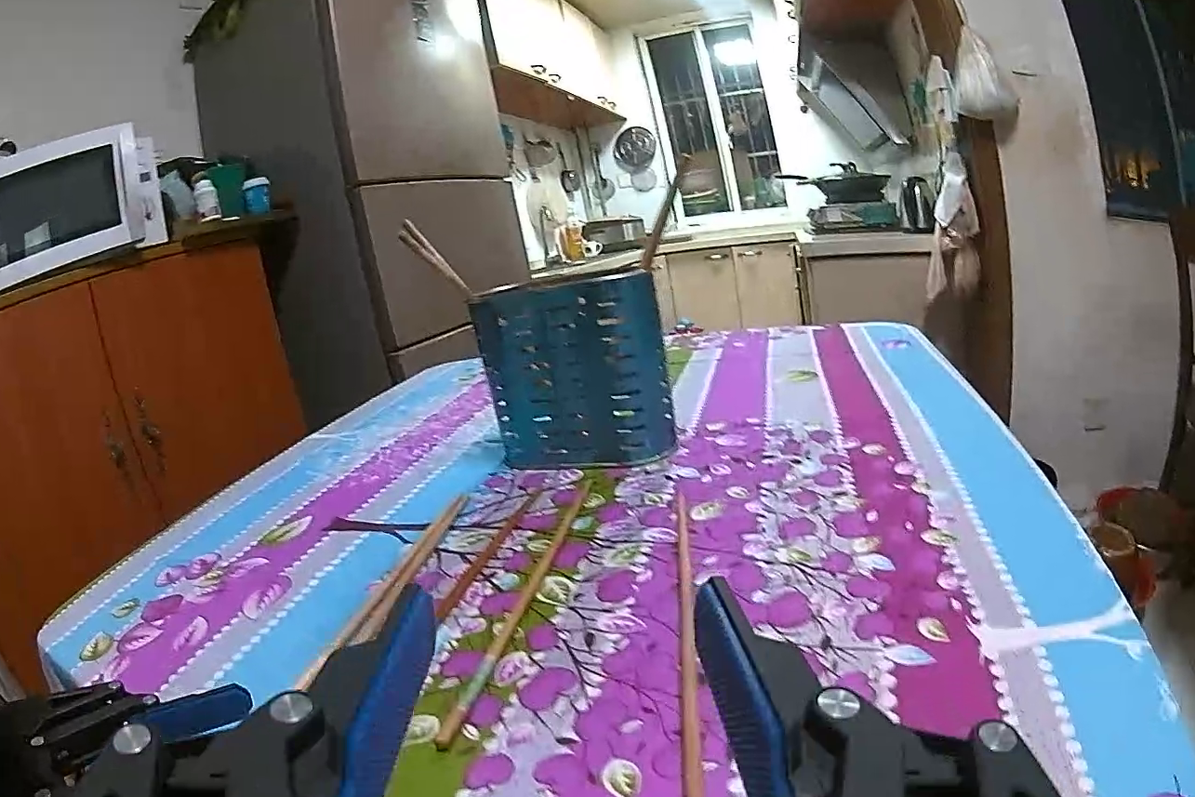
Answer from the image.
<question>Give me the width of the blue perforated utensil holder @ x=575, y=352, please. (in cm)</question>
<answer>13.5cm</answer>
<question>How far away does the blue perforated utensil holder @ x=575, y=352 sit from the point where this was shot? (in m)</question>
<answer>0.399m</answer>
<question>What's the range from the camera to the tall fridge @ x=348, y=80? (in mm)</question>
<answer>895mm</answer>
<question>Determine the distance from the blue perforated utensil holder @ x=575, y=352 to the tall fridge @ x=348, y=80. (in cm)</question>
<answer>94.8cm</answer>
